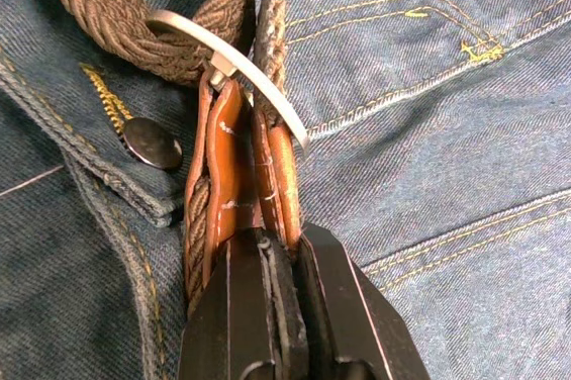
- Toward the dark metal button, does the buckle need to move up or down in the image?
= down
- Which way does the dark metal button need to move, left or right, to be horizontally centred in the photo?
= right
